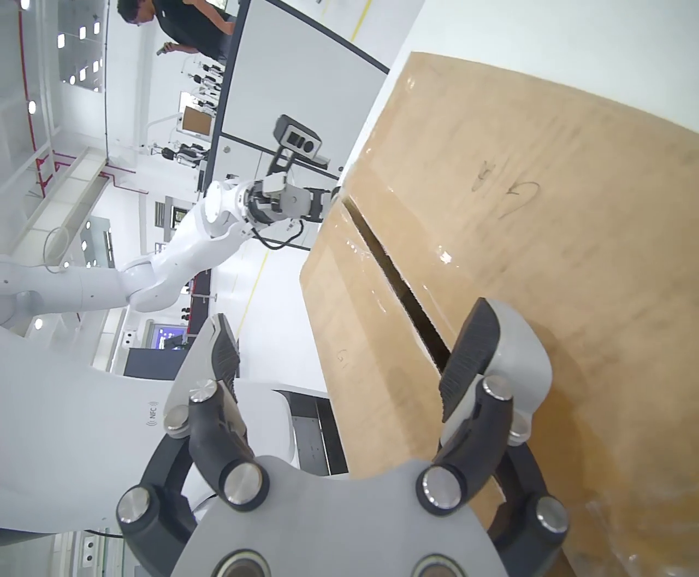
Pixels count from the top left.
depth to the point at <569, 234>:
10 cm
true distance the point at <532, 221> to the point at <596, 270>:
3 cm
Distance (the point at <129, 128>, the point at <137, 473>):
631 cm
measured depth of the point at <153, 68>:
388 cm
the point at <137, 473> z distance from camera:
32 cm
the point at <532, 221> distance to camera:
12 cm
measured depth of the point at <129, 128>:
440 cm
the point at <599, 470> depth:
7 cm
